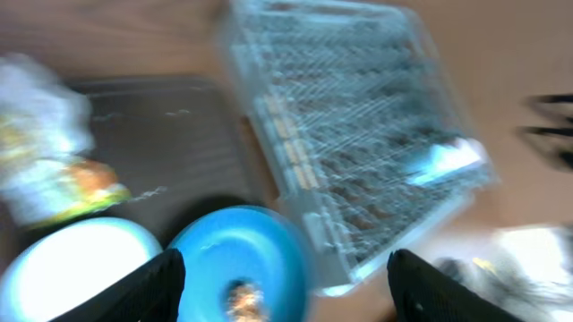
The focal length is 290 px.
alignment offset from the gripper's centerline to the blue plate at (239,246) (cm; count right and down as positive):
(-6.9, 21.7)
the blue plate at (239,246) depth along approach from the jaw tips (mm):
245
